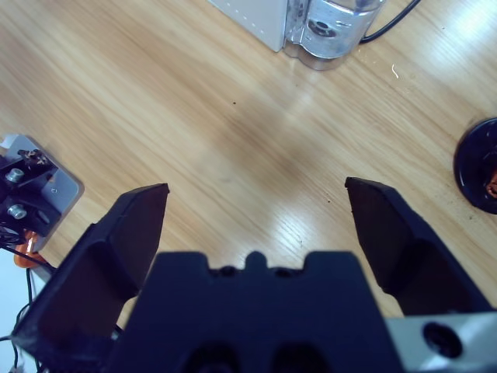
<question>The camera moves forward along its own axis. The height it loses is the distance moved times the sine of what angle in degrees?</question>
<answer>85</answer>
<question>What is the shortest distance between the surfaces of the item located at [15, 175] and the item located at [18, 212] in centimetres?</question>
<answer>2.4</answer>
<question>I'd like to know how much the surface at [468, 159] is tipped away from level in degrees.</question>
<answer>9</answer>
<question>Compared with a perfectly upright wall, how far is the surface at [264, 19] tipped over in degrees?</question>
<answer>0</answer>
